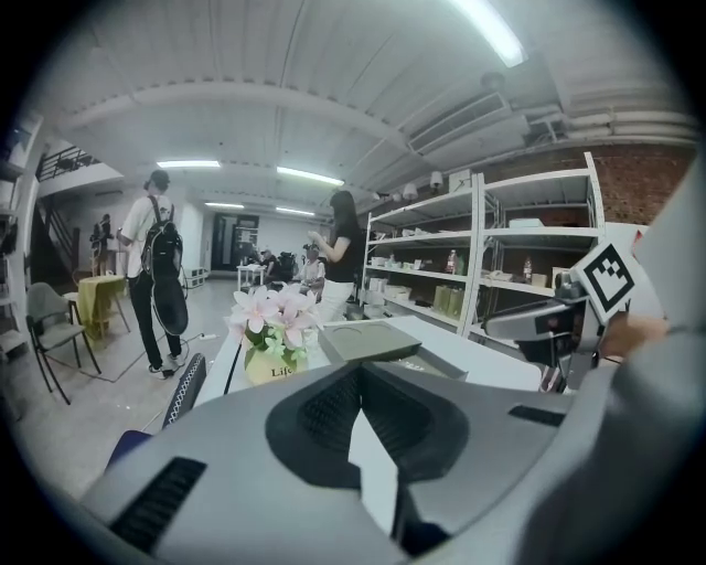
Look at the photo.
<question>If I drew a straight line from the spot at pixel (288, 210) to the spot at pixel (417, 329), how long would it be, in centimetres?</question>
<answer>About 500.9 cm.</answer>
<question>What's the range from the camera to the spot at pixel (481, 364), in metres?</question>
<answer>Approximately 0.390 m.</answer>
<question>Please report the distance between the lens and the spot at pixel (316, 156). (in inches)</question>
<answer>I'd say 96.5 in.</answer>
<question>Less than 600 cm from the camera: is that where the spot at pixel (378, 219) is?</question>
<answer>Yes</answer>
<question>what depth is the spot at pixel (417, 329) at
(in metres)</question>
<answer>Roughly 0.670 m.</answer>
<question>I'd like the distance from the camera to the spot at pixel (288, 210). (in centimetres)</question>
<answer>Roughly 449.4 cm from the viewpoint.</answer>
